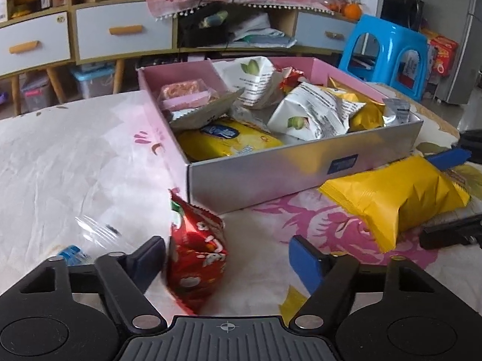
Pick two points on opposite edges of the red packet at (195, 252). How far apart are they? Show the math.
Real size ≈ 2.8 cm
Endpoints: (168, 251), (227, 255)
Apparent size = √((227 - 168)² + (255 - 251)²) = 59 px
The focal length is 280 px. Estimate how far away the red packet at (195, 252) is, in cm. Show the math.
Distance = focal length · real size / apparent size = 280 · 2.8 / 59 = 13.3 cm
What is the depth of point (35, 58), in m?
0.77
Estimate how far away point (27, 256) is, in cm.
14.0
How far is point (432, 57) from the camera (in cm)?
131.4
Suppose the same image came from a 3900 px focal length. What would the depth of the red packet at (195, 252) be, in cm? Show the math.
Distance = focal length · real size / apparent size = 3900 · 2.8 / 59 = 185.1 cm
